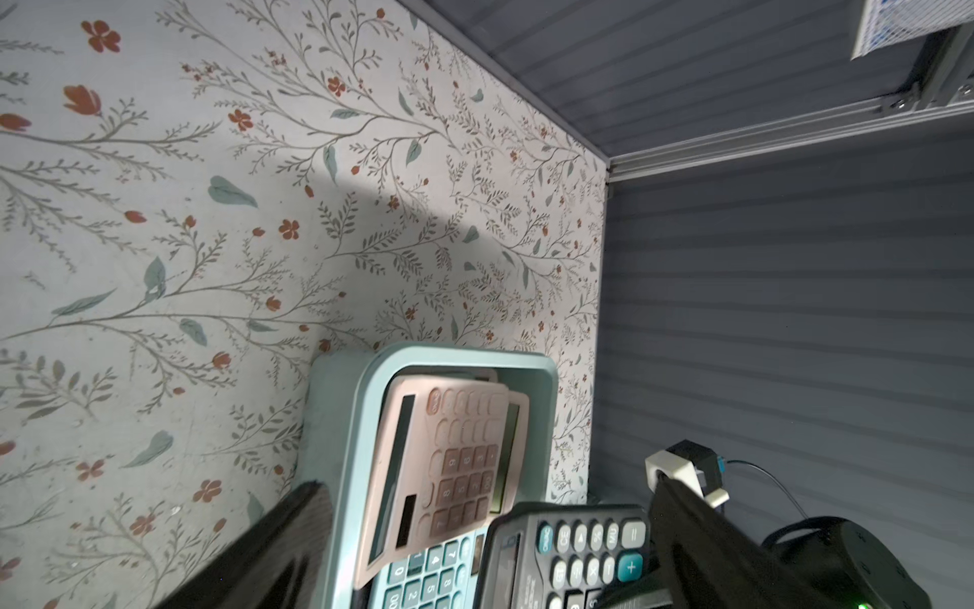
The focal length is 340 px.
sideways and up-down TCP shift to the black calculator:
5 centimeters to the right, 15 centimeters down.
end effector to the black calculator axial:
7 centimeters.
